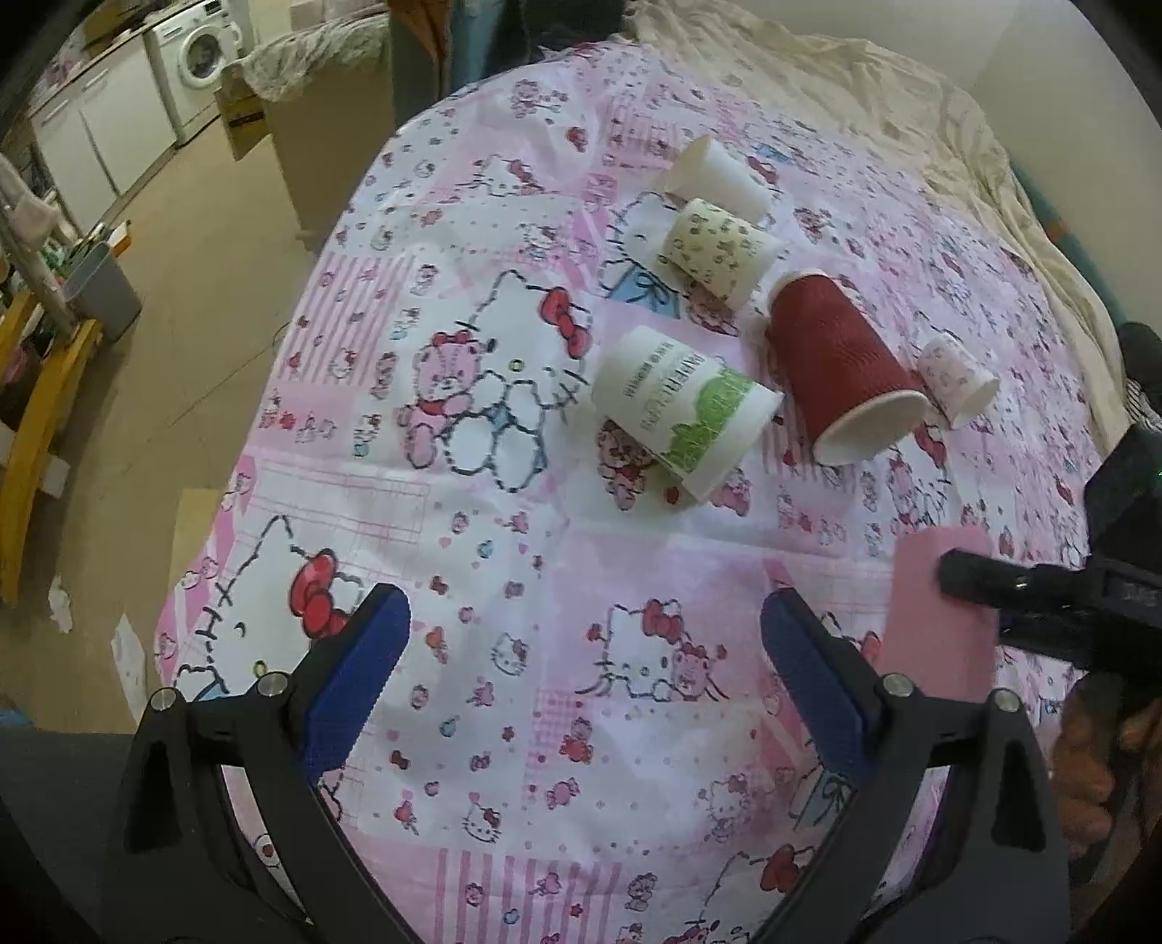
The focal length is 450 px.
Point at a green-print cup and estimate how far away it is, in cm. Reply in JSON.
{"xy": [682, 411], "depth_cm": 20.1}
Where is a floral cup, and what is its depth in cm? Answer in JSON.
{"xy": [718, 247], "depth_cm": 26.2}
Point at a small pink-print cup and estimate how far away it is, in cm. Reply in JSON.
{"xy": [954, 378], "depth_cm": 28.6}
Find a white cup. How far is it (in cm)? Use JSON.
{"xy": [714, 175], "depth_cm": 29.9}
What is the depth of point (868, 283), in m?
0.368
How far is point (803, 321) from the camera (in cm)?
25.9
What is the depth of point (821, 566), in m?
0.246
